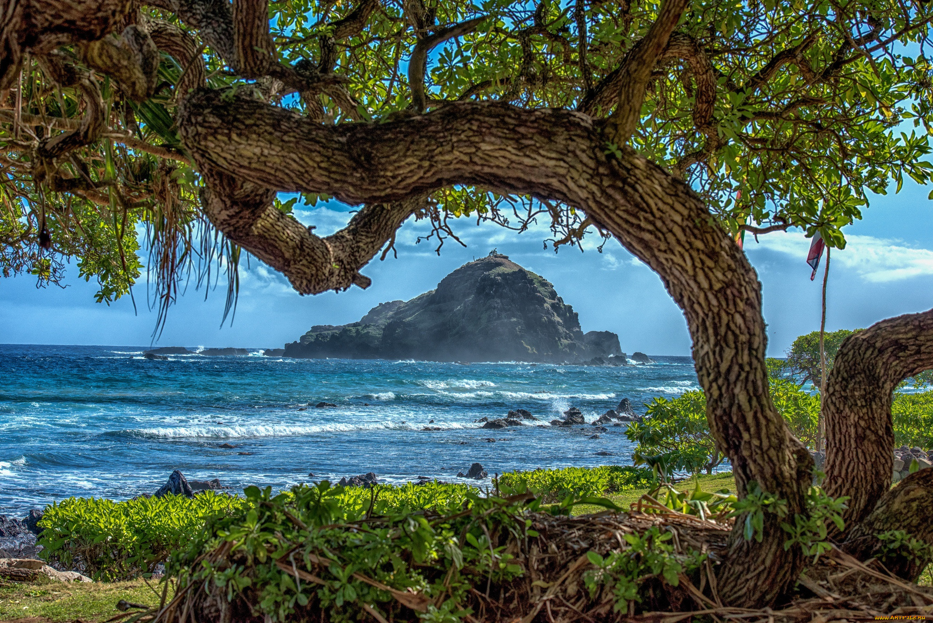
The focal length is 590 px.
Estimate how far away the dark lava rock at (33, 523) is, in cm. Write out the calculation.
Endpoints: (34, 508), (34, 534)
Actual size: about 37.0 cm
Size in pixels = 534 - 508 = 26 px
Depth = focal length * actual size / size in pixels = 590 * 37.0 / 26 = 839.6 cm
